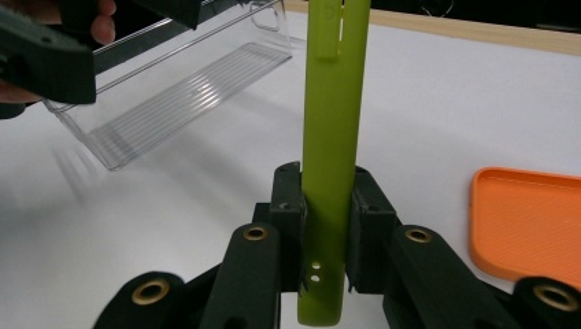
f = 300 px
Weighing the spot at (19, 152) against the case located at (332, 103) for camera distance, the nearer is the case located at (332, 103).
Relative to the camera, the spot at (54, 172) sits at a depth of 0.300m.
From the lens, the spot at (130, 143) is about 0.308m away.
